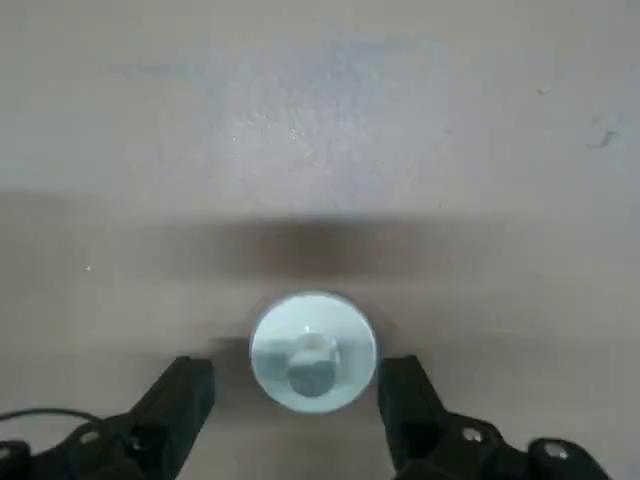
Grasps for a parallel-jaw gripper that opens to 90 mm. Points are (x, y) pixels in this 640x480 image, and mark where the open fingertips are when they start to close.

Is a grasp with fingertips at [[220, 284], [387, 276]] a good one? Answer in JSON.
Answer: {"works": false, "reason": "misses"}

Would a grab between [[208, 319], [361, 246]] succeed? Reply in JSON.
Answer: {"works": false, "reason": "misses"}

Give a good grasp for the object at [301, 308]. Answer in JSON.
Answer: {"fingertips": [[228, 344], [397, 355]]}

